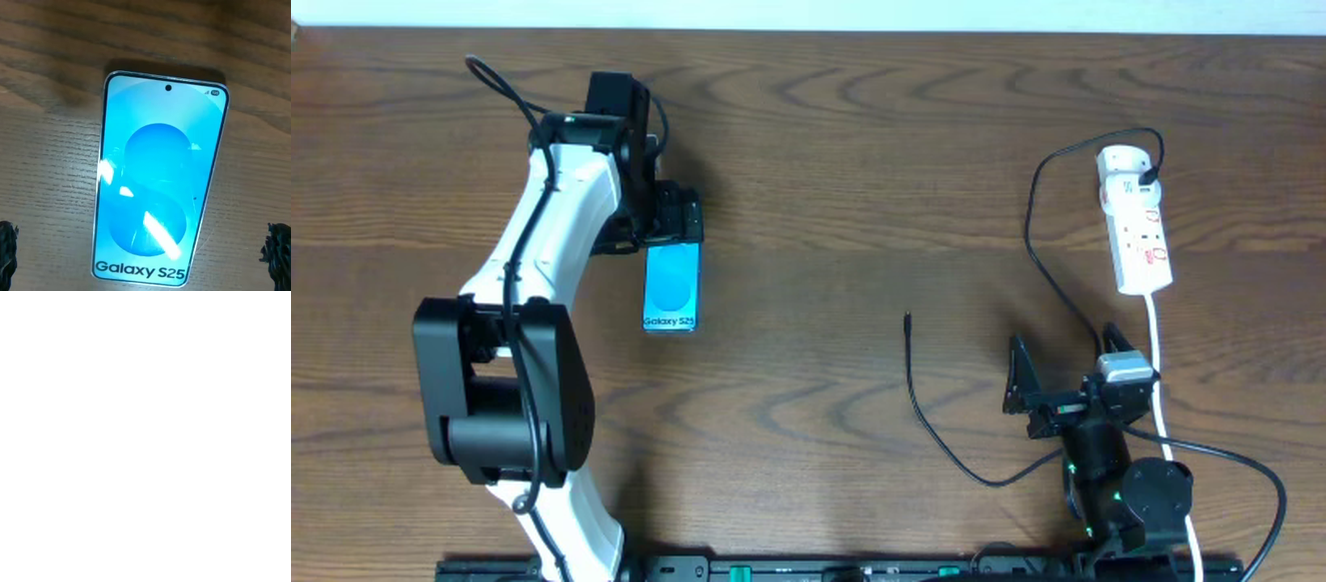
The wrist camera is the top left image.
How far away does the small rectangular smartphone located at x=158, y=178 sit from the point where this was shot? (Unit: millimeters) Digits only.
=> 161
What's the depth to the surface at x=3, y=266? (Unit: millimeters) Digits only.
=> 90
Please compare the surface at x=13, y=47 and the surface at x=90, y=237 and say which is nearer to the camera.
=> surface at x=13, y=47
